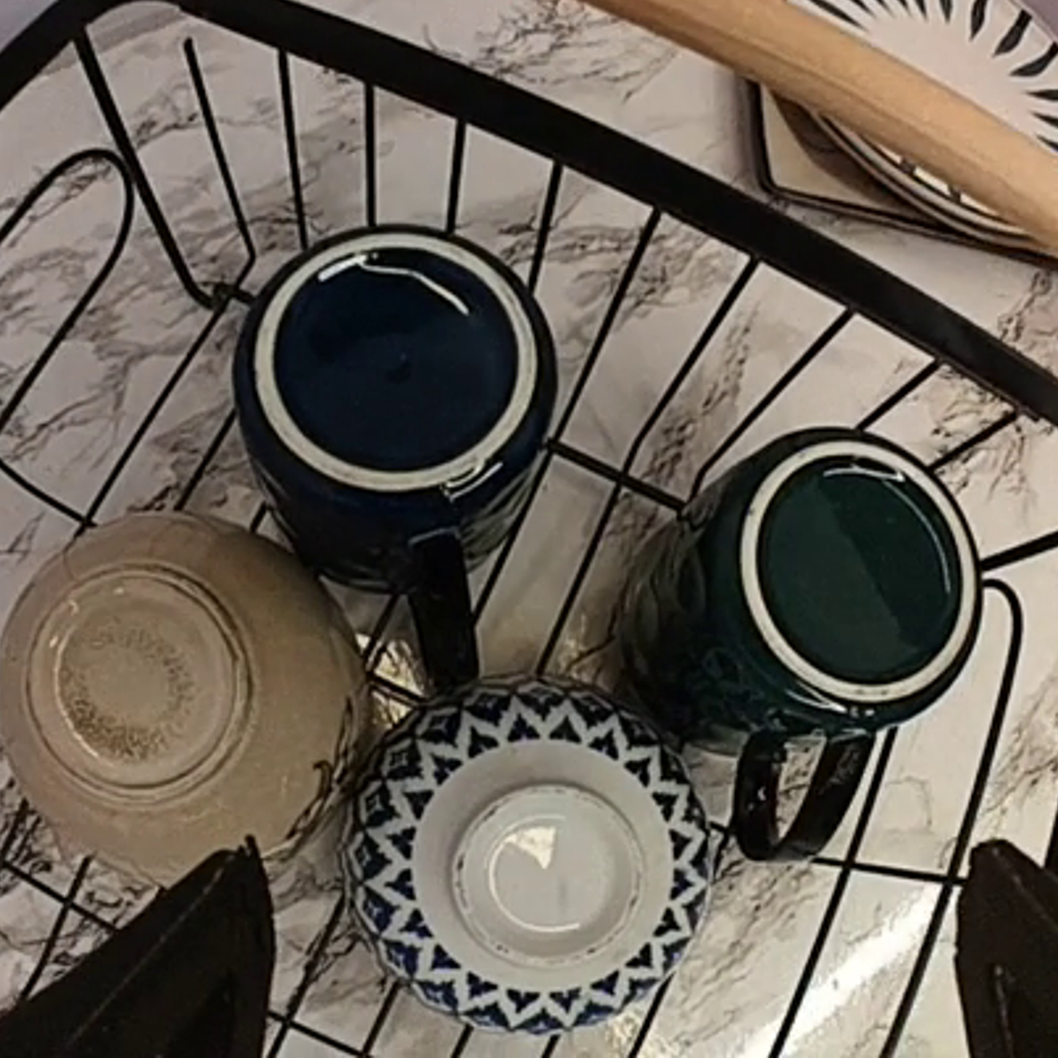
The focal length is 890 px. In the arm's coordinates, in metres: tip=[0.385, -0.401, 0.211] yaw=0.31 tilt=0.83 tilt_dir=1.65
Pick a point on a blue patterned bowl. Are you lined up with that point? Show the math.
Blue patterned bowl: pixel (525, 848)
Where the gripper would land if lowered vertically: (497, 835)
Offset right in the picture ≈ 0.007 m
Offset up in the picture ≈ -0.003 m
Picture right, in the arm's axes = (cos(yaw), sin(yaw)) = (cos(0.31), sin(0.31)) = (0.952, 0.305)
Picture up, in the arm's axes = (-sin(yaw), cos(yaw)) = (-0.305, 0.952)
Move = offset right × picture right + offset up × picture up = 0.007 × (0.952, 0.305) + (-0.003) × (-0.305, 0.952) = (0.008, -0.001) m
Goal = tip + move = (0.385, -0.401) + (0.008, -0.001) = (0.393, -0.402) m
Length of the move = √(0.008² + (-0.001)²) = 0.008 m
Lined up (within 0.02 m)? 0.008 < 0.02, so yes
